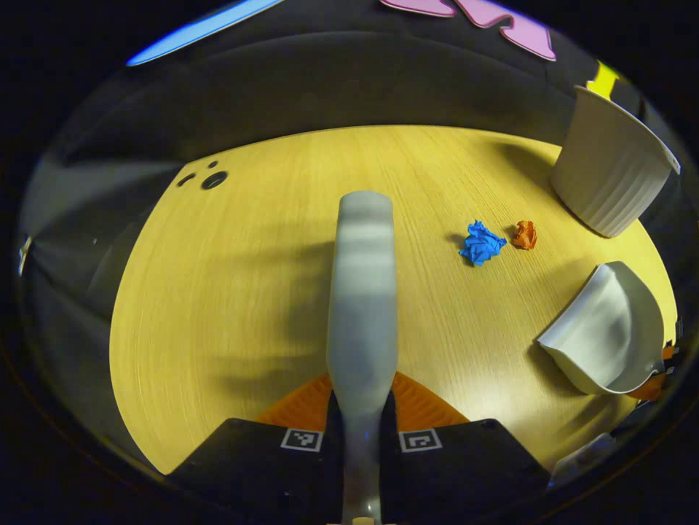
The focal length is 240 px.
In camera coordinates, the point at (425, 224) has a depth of 24.4 centimetres.
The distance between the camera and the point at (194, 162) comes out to 40.5 centimetres.
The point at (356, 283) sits 11.4 centimetres from the camera.
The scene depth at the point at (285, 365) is 17.0 centimetres.
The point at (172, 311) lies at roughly 20.1 centimetres from the camera.
